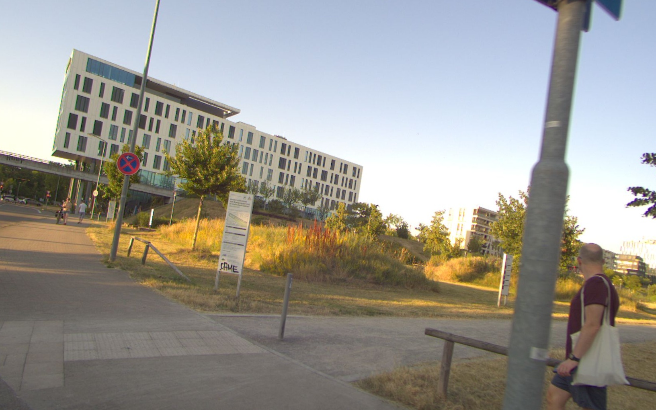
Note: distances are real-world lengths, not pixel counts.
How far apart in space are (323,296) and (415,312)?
2.44 meters

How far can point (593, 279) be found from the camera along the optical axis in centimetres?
312

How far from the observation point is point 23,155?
2279 inches

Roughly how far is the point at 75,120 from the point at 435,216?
2592 inches

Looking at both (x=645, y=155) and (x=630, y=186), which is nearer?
(x=645, y=155)

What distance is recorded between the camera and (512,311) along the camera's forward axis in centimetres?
1473

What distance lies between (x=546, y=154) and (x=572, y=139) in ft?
0.39

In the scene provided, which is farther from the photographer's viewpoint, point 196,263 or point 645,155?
point 196,263

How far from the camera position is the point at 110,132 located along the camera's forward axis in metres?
75.1

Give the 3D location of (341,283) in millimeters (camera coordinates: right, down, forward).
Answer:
(457, 2679, 13784)

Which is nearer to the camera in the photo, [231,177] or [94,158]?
[231,177]

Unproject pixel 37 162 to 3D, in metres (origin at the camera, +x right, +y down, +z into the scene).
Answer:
(-43.73, -6.13, 58.80)

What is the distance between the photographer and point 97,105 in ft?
242

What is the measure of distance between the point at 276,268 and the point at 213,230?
12.0m

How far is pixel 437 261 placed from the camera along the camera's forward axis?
4043 centimetres

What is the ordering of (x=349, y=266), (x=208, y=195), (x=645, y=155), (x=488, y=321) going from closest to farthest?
(x=645, y=155), (x=488, y=321), (x=349, y=266), (x=208, y=195)

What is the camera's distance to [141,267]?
32.2 feet

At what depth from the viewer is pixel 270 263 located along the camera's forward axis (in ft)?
48.9

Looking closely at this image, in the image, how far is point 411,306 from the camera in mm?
11781

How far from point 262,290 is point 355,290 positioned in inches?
173

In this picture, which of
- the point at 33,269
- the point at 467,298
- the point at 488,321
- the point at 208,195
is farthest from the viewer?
the point at 467,298

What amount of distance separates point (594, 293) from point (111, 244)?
1678 cm

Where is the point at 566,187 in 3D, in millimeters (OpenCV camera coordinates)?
(1065, -74, 1821)
